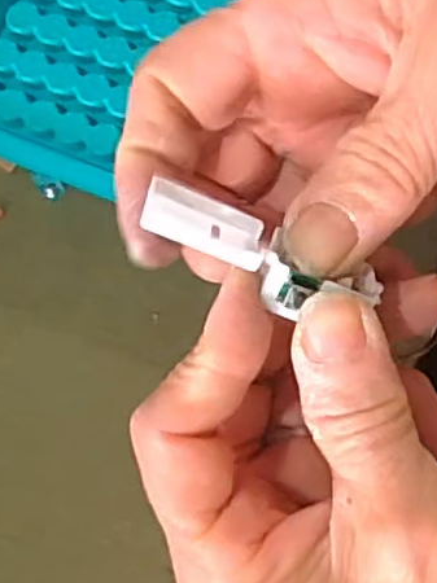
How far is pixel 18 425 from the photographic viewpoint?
0.851ft

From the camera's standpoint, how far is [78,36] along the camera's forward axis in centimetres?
29.0

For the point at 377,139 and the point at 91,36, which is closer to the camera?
the point at 377,139

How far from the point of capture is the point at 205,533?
16.5cm

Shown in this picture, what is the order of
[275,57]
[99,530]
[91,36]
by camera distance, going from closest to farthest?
[275,57] → [99,530] → [91,36]

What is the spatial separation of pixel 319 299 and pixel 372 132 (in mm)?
38

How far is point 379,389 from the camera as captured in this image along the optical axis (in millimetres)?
169

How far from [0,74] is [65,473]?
5.43 inches

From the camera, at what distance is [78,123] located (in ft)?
0.916

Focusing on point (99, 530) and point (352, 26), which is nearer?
point (352, 26)

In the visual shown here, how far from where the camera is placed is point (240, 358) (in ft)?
0.557

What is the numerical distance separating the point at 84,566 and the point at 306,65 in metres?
0.168

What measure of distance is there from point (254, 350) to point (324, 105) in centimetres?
6.4

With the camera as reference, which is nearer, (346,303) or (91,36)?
(346,303)

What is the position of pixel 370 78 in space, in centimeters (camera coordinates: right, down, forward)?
(3.4, -4.6, 17.9)

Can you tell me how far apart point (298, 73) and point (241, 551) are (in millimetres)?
106

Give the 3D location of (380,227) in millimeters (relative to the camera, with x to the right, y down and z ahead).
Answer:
(36, -14, 175)

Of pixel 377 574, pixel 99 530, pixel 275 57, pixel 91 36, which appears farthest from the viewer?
pixel 91 36

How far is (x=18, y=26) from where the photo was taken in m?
0.291

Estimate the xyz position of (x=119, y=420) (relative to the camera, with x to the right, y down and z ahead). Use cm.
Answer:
(-3.3, 4.3, 26.4)

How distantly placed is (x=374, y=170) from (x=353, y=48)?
0.027 m

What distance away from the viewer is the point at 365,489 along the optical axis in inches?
6.40

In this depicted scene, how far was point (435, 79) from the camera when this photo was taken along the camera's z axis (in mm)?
161
